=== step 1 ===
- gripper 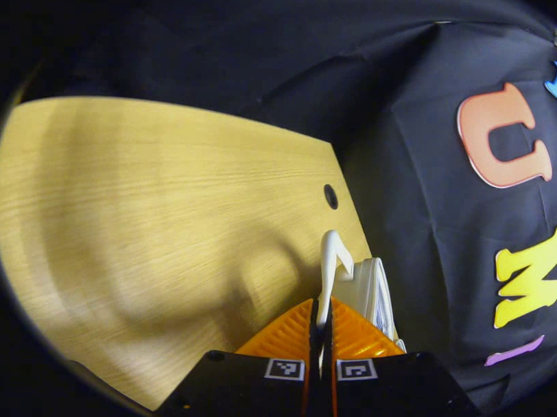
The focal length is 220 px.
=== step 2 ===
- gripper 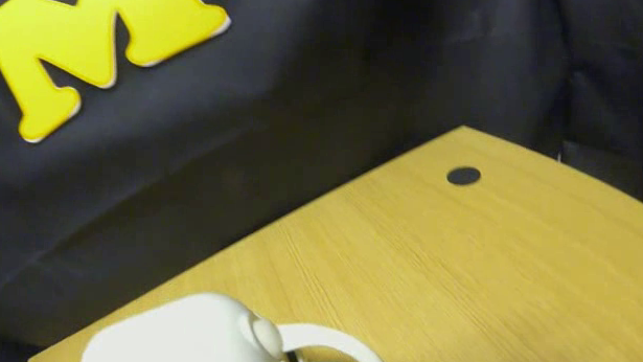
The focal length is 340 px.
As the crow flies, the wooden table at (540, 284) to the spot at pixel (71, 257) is 64.4 centimetres.
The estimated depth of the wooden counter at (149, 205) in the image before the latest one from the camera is 12.9 centimetres.
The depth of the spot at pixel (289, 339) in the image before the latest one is 8.6 centimetres.
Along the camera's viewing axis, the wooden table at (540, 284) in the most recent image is 29.6 centimetres out.
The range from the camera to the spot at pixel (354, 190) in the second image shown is 56.3 centimetres.
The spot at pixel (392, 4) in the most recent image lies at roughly 45.1 centimetres from the camera.
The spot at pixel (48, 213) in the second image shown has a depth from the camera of 35.8 centimetres.
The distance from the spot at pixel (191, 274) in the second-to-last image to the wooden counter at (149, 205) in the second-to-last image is 6.0 centimetres.
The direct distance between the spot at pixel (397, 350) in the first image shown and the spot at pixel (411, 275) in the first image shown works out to 53.3 centimetres.
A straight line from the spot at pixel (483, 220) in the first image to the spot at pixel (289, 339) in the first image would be 52.7 centimetres long.
